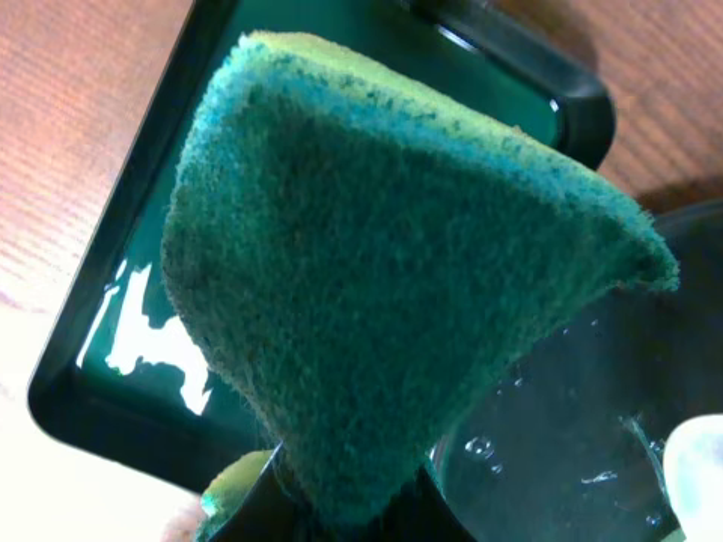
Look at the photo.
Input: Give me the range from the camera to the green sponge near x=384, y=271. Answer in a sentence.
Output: The range from the camera to the green sponge near x=384, y=271 is 6.1 centimeters.
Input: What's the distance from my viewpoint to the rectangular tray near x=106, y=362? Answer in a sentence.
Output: From the lens, the rectangular tray near x=106, y=362 is about 26.3 centimeters away.
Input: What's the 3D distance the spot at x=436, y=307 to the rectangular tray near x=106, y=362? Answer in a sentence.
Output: The estimated distance from the rectangular tray near x=106, y=362 to the spot at x=436, y=307 is 25.5 centimeters.
